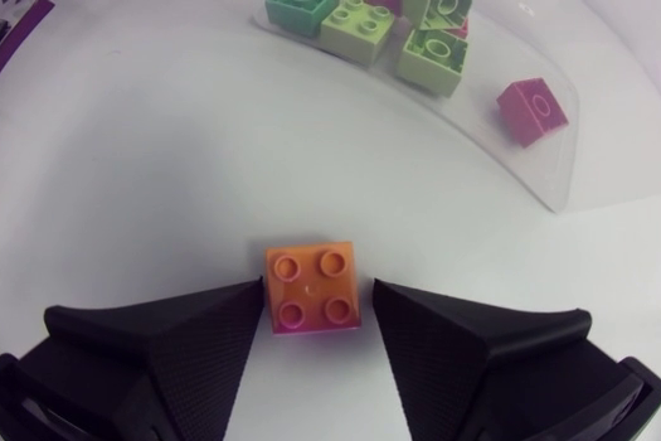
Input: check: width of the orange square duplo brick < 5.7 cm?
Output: yep
